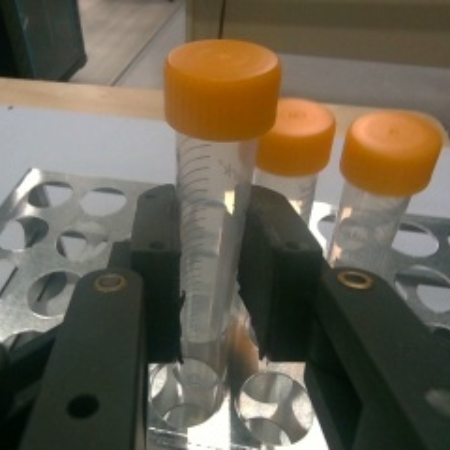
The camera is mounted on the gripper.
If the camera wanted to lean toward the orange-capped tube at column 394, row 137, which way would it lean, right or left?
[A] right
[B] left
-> A
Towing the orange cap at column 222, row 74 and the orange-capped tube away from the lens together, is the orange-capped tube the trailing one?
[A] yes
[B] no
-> B
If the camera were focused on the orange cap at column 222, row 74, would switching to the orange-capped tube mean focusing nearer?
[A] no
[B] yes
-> A
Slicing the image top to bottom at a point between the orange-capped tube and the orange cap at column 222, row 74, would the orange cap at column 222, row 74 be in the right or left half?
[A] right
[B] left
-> B
